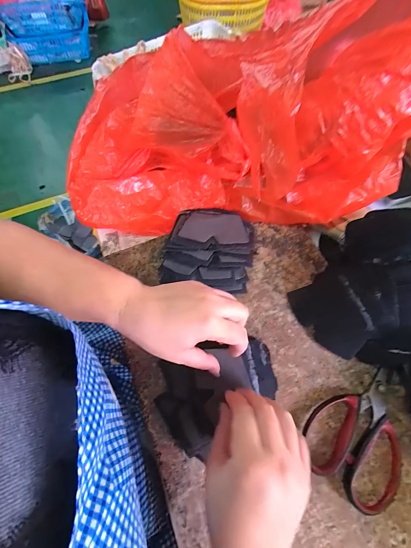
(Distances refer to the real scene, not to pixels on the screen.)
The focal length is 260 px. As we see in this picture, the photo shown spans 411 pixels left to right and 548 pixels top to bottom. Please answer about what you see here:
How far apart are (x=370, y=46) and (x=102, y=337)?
46.0cm

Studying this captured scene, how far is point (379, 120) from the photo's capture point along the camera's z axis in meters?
0.23

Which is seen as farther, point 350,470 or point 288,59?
point 350,470

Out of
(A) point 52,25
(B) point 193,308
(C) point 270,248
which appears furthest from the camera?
(A) point 52,25

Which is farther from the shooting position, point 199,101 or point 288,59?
point 199,101

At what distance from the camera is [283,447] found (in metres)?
0.21

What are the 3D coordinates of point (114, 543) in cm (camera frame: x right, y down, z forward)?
(-5.3, 15.6, 15.2)

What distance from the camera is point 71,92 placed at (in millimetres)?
1456

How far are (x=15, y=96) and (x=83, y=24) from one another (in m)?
0.54

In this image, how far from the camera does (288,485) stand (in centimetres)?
19.0

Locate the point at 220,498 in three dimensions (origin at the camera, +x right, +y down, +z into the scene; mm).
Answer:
(11, 165, 193)

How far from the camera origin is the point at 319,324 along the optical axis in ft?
1.08

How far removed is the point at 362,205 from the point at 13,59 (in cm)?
193.0

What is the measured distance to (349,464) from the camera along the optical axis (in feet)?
0.89

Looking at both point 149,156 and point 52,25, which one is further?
point 52,25

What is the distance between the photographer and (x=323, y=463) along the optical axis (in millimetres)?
277

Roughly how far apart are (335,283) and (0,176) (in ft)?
6.30

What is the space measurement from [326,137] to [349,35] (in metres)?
0.07

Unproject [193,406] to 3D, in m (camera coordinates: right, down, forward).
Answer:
(-0.013, 0.144, 0.285)

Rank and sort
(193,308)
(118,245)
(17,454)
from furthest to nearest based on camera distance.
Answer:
(118,245) > (193,308) > (17,454)

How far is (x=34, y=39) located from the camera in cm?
134.3

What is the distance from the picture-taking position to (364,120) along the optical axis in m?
0.24

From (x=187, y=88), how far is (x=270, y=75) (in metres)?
0.10
